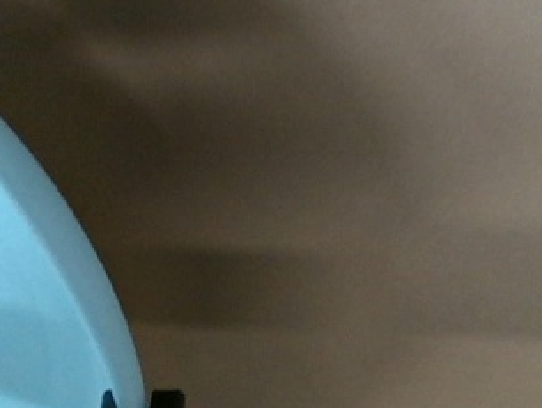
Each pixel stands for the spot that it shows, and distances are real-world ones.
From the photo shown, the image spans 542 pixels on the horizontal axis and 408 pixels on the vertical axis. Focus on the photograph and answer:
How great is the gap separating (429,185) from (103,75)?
102 mm

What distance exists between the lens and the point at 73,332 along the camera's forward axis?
0.558 feet

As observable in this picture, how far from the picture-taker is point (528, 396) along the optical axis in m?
0.222

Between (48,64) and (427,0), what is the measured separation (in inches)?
4.45

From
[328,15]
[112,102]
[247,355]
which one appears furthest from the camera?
[247,355]

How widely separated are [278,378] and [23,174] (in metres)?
0.136

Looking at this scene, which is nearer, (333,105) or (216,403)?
(333,105)

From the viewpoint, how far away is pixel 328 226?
0.692 ft

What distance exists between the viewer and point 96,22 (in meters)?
0.198

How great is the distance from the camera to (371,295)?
0.219m

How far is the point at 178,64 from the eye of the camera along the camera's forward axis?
19.9cm

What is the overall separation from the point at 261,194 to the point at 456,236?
0.058 meters

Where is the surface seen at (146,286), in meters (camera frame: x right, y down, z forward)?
(-0.043, 0.028, 0.232)

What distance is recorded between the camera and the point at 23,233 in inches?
6.31

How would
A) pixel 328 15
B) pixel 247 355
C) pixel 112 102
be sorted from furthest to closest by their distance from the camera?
pixel 247 355 → pixel 112 102 → pixel 328 15

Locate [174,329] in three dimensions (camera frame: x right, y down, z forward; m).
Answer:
(-0.034, 0.043, 0.237)

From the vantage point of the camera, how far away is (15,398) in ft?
0.618

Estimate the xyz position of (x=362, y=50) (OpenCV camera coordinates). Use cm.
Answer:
(2.4, -4.2, 18.8)

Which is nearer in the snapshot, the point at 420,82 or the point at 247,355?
the point at 420,82

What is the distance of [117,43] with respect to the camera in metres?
0.200

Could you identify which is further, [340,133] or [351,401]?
[351,401]

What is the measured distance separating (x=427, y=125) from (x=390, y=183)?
2.0cm

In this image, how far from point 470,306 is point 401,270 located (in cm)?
2.3
